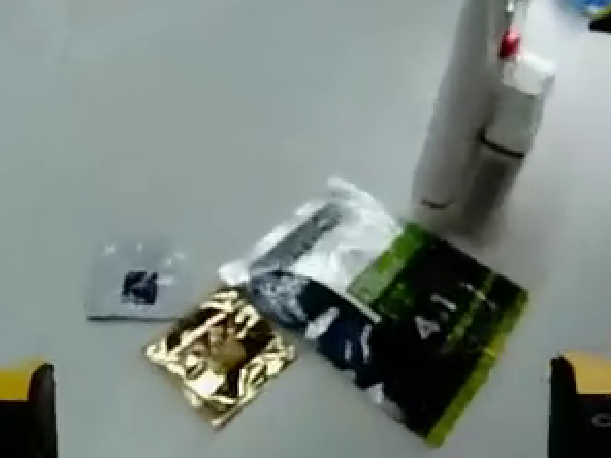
1. Quick one: depth of the spot at x=442, y=97?
21.2 centimetres
2. Work out how far the spot at x=44, y=263 is from the camera's viewpoint.
25.8 centimetres
3. what depth is the spot at x=178, y=71 at
42.1 centimetres
